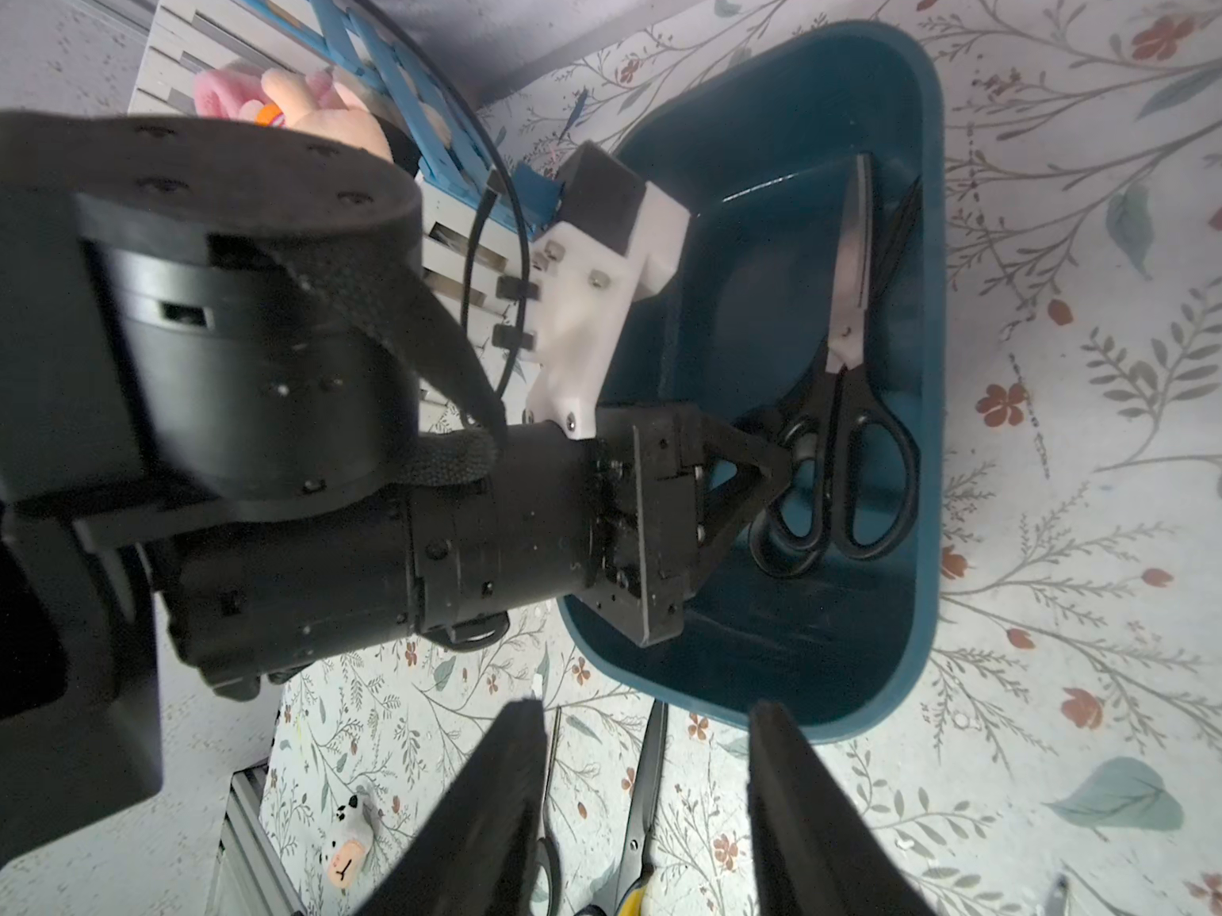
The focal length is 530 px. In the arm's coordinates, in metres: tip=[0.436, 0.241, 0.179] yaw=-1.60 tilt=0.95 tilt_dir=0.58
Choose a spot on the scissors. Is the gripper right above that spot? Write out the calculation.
Scissors: pixel (824, 413)
Spot straight below the gripper: (892, 653)
Offset right in the image ≈ -0.015 m
Offset up in the image ≈ 0.094 m
Image right, in the arm's axes = (cos(yaw), sin(yaw)) = (cos(-1.60), sin(-1.60)) = (-0.029, -1.000)
Image up, in the arm's axes = (-sin(yaw), cos(yaw)) = (1.000, -0.029)
Move = offset right × image right + offset up × image up = -0.015 × (-0.029, -1.000) + 0.094 × (1.000, -0.029) = (0.094, 0.012) m
Target = tip + move = (0.436, 0.241) + (0.094, 0.012) = (0.530, 0.253) m
Distance to move = √(0.094² + 0.012²) = 0.095 m
Lined up (within 0.02 m)? 0.095 ≥ 0.02, so no
